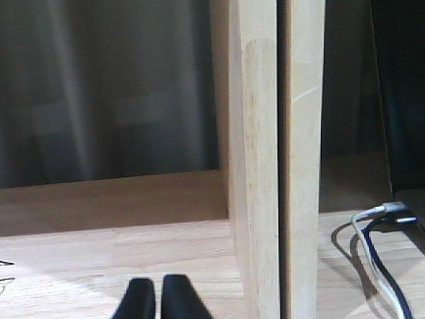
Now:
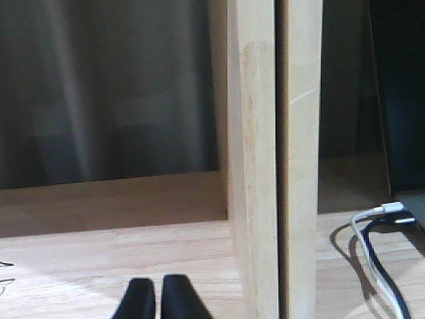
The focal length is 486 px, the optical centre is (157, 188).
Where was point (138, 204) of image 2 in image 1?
[138, 203]
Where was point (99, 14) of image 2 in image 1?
[100, 12]
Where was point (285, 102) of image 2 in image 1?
[287, 101]
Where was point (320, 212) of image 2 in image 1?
[321, 211]
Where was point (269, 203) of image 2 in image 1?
[270, 202]
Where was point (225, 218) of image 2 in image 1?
[226, 217]
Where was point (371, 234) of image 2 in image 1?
[372, 233]
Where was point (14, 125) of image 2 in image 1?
[14, 124]
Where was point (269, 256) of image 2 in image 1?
[270, 255]
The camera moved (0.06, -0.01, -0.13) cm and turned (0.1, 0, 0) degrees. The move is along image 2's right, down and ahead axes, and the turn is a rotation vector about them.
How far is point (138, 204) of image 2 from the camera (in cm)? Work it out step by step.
In image 1: (138, 203)
Lens distortion: small
With the camera's turn undone = (138, 203) rotated by (-0.1, 0, 0) degrees = (138, 204)
Shift in x = 138 - 138 = 0 px, too small to triangulate
Depth: about 55.2 cm
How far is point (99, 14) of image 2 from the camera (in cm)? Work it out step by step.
In image 1: (100, 12)
Lens distortion: small
With the camera's turn undone = (100, 12) rotated by (-0.1, 0, 0) degrees = (100, 13)
Shift in x = 100 - 99 = 1 px, too small to triangulate
Depth: about 60.9 cm
